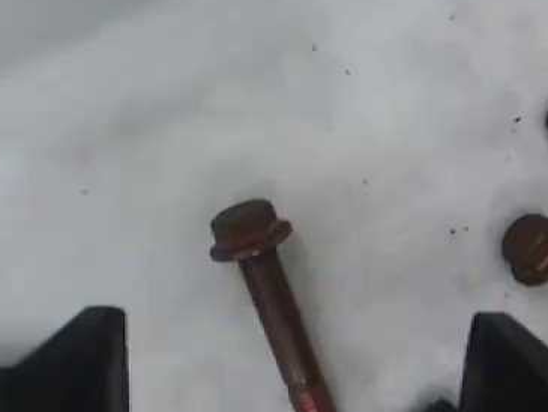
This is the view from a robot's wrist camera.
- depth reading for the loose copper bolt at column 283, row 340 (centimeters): 18.2
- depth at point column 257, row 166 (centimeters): 18.7
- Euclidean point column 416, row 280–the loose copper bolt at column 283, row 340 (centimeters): 4.2
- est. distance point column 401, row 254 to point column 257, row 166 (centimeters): 4.6
